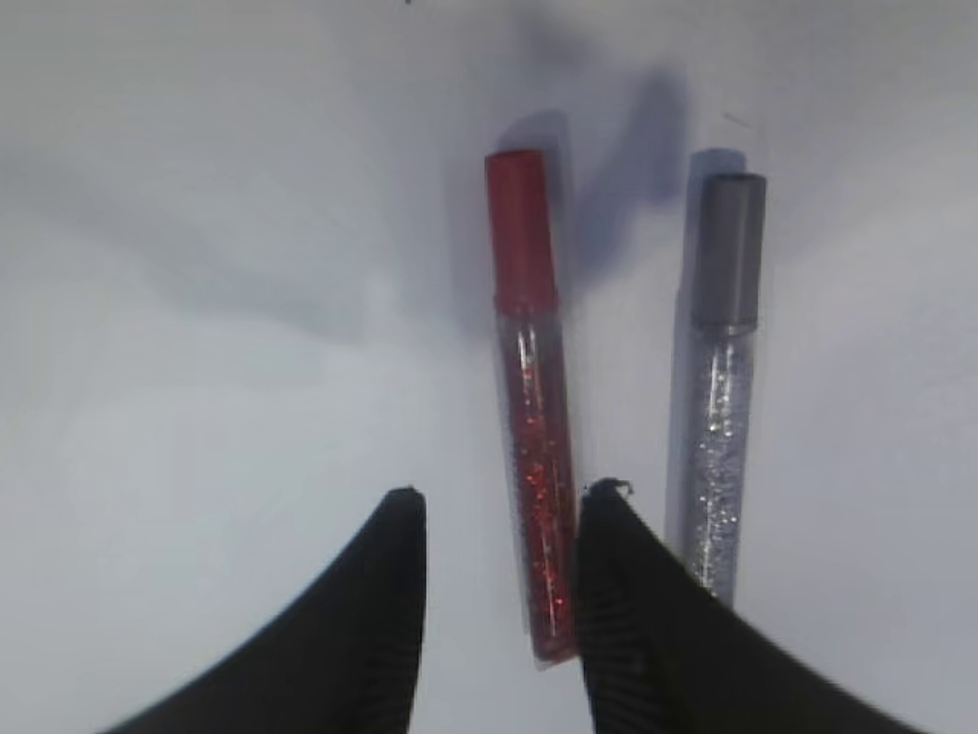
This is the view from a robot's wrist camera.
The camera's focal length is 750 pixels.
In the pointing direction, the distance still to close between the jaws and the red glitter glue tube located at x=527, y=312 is five centimetres.
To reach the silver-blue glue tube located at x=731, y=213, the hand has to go right.
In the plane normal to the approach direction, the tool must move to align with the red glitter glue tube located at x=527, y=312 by one centimetre to the right and two centimetres up.
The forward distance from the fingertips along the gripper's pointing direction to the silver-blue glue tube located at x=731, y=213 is five centimetres.
